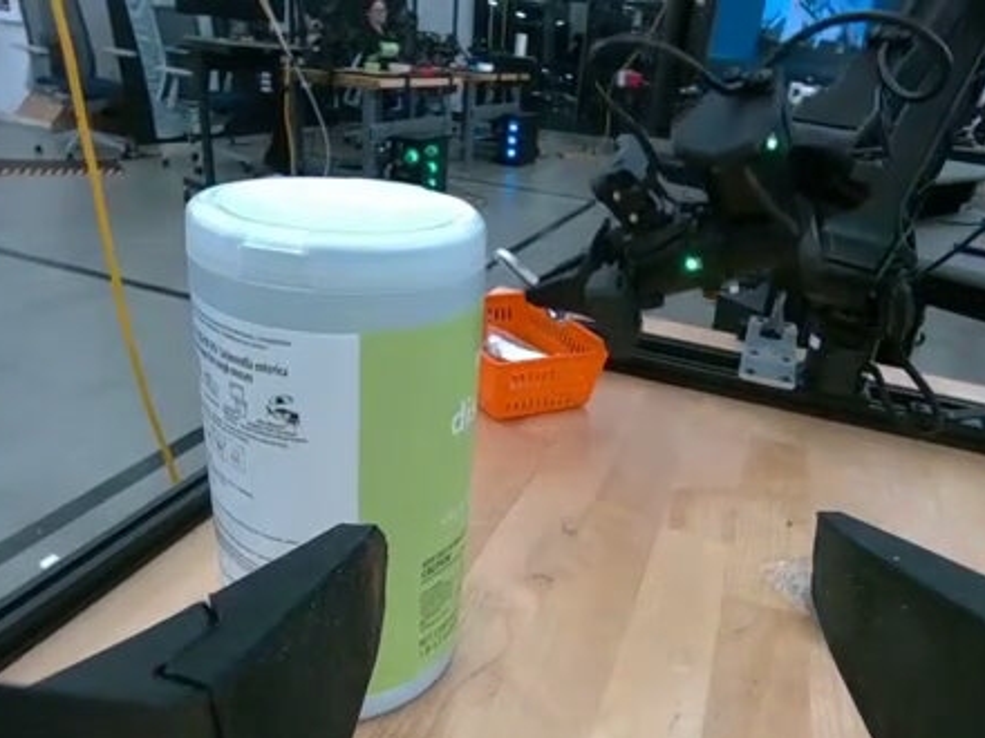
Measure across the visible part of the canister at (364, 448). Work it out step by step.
Physical size ≈ 9.9 cm
Edge pixels: (207, 448), (471, 448)
Size in the image = 471 − 207 = 264 px
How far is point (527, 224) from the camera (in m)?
4.12
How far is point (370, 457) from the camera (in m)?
0.26
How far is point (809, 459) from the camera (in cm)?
57.3
